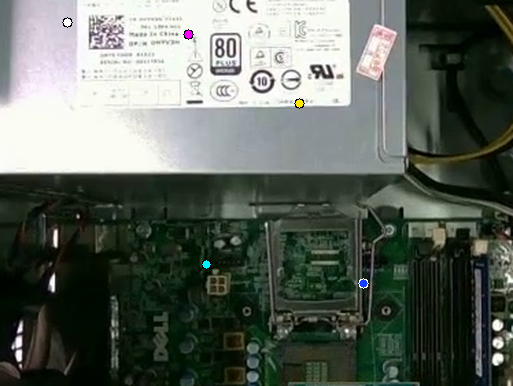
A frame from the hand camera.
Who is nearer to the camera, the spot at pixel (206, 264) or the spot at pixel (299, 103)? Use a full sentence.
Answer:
Out of the spot at pixel (206, 264) and the spot at pixel (299, 103), closest to the camera is the spot at pixel (299, 103).
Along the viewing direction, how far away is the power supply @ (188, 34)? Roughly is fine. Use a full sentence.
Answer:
Looking through the camera, the power supply @ (188, 34) is about 159 mm away.
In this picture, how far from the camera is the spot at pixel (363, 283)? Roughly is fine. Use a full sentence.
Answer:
As far as I can tell, the spot at pixel (363, 283) is 285 mm from the camera.
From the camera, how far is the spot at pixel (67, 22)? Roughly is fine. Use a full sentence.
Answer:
The spot at pixel (67, 22) is at a depth of 164 mm.
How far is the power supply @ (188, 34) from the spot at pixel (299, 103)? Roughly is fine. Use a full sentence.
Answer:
distance from the power supply @ (188, 34) to the spot at pixel (299, 103) is roughly 37 mm
